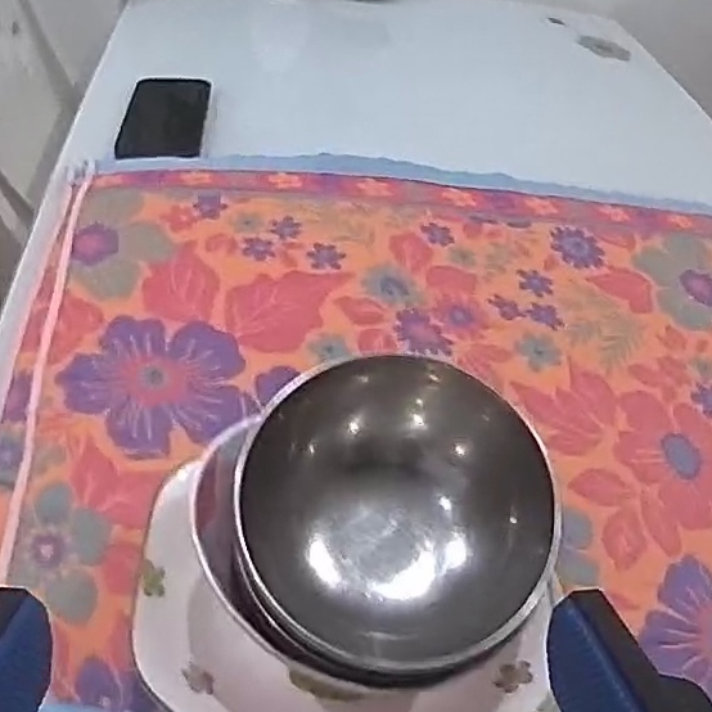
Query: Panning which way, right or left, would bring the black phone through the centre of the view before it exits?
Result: Left.
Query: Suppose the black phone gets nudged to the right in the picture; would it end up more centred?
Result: Yes.
